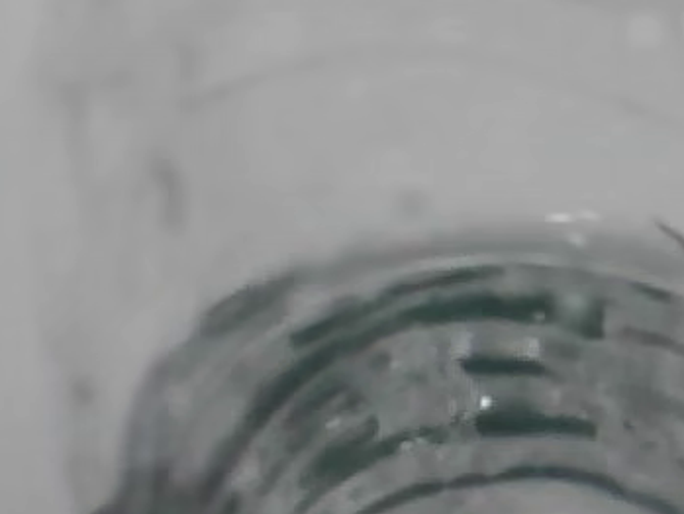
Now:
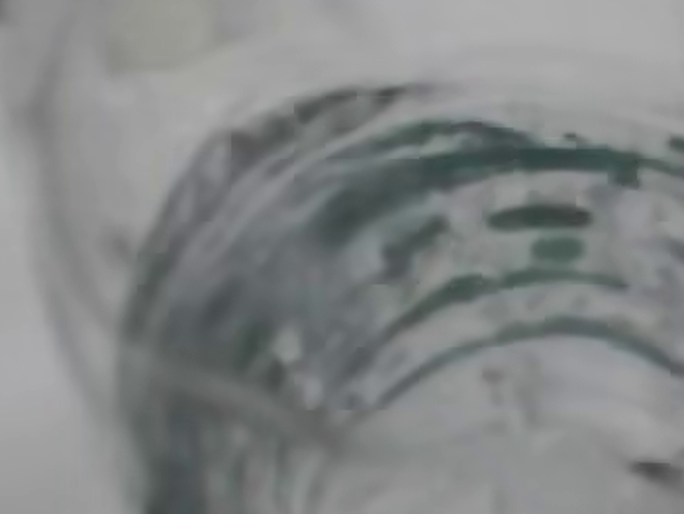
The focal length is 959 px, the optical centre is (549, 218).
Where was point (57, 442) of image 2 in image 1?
out of view
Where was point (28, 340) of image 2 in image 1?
out of view
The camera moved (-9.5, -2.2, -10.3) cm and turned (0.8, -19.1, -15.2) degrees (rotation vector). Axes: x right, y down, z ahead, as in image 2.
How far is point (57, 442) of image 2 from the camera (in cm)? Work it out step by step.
In image 1: out of view, so can't triangulate
Depth by eye ≈ 27.0 cm
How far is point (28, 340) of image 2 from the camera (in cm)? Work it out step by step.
In image 1: out of view, so can't triangulate
Depth by eye ≈ 30.3 cm
